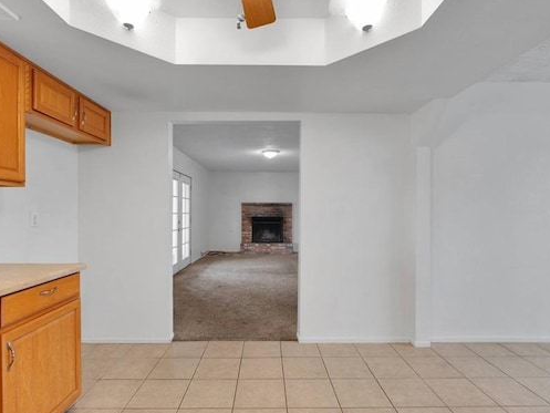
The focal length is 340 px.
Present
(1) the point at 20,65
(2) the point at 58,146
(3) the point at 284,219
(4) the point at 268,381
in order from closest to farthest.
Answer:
(1) the point at 20,65
(4) the point at 268,381
(2) the point at 58,146
(3) the point at 284,219

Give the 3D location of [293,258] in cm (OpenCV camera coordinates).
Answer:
(46, 129, 827)

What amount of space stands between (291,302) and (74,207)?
109 inches

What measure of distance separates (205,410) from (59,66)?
234 cm

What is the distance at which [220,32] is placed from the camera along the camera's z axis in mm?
2079

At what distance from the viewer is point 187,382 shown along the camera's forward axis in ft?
7.85

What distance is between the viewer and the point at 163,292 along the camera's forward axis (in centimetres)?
312

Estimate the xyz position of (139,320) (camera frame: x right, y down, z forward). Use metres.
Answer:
(-1.26, 1.07, 3.10)

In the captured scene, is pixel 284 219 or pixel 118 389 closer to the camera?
pixel 118 389

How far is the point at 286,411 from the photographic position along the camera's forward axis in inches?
81.2

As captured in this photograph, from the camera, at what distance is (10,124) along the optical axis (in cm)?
188

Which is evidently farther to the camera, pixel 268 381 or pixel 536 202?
pixel 536 202

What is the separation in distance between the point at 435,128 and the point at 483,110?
1.97 feet

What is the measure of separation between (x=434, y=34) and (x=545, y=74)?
1959mm

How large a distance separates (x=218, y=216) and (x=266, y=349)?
6.45 metres

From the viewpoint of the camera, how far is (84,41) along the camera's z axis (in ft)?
5.93

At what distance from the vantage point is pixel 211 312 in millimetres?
3981

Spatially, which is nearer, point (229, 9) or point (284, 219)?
point (229, 9)

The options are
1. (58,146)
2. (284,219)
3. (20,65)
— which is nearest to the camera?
(20,65)

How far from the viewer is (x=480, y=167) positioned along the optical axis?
3.19m

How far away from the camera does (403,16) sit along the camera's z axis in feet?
5.51

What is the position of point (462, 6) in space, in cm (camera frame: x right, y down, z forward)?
(81, -86, 149)

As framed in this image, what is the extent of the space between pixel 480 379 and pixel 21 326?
2.96m
